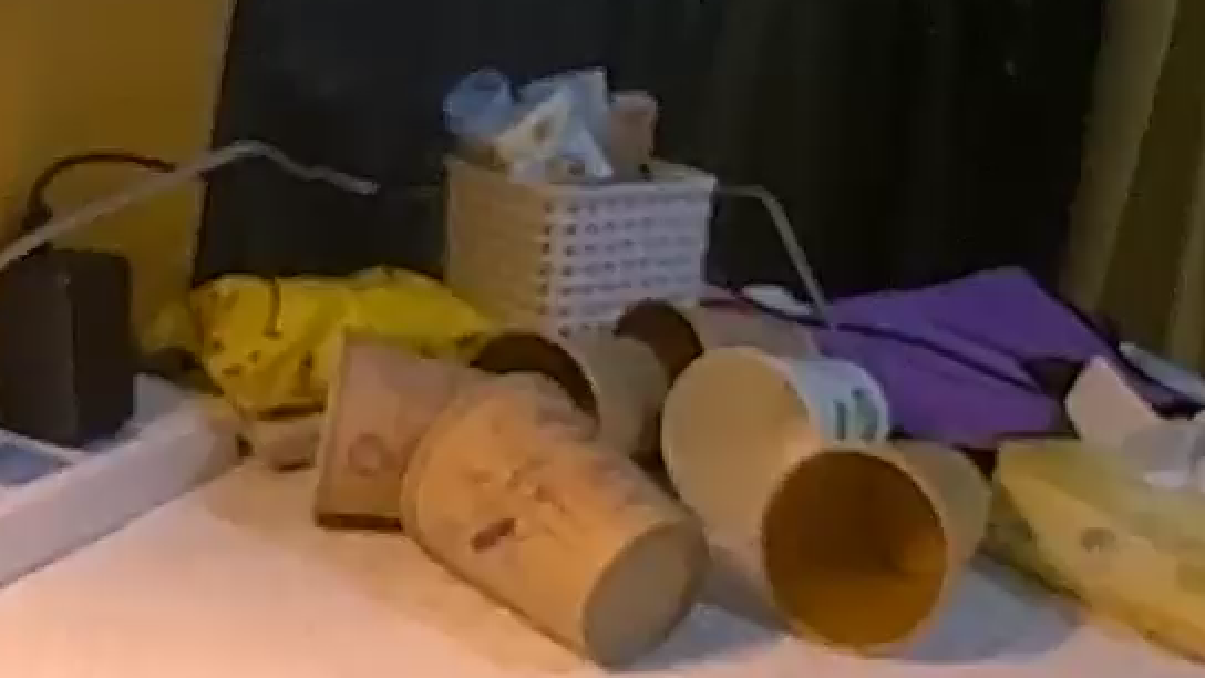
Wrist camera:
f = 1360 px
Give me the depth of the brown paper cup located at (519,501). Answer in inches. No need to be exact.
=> ~17in
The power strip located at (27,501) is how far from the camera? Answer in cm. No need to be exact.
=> ~44cm
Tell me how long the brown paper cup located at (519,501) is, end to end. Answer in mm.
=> ~102mm
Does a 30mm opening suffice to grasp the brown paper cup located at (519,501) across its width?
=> no
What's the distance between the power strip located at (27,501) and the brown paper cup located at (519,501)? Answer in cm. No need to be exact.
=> ~17cm
